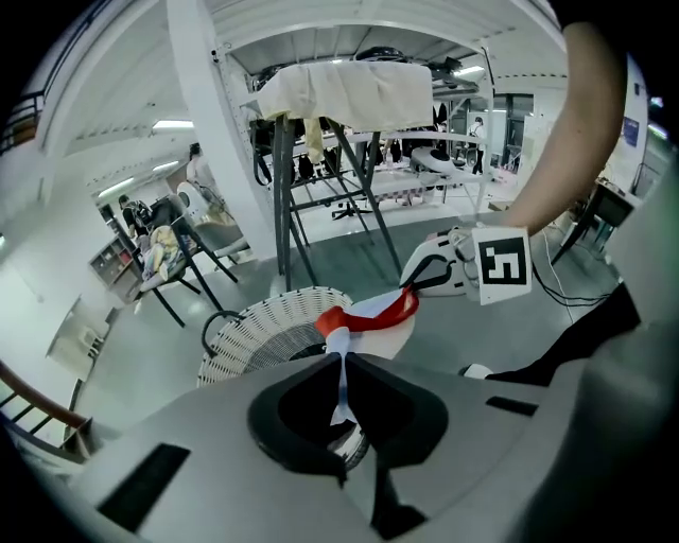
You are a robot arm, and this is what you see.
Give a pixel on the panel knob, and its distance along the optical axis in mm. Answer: no panel knob visible
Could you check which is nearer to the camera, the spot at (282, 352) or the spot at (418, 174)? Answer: spot at (282, 352)
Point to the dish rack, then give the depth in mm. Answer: not found
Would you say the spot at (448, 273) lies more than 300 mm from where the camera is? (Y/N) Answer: N
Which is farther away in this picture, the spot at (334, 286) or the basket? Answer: spot at (334, 286)
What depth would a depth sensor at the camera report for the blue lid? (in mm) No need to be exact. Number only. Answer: no blue lid in view
